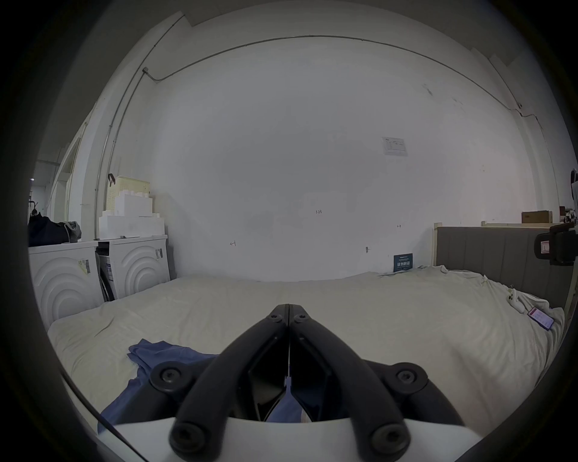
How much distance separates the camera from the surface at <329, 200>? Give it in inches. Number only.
45.6

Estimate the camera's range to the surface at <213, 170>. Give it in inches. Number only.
48.8

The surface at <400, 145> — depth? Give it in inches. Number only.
42.6

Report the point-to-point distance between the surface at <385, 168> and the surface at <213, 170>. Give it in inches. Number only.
52.9

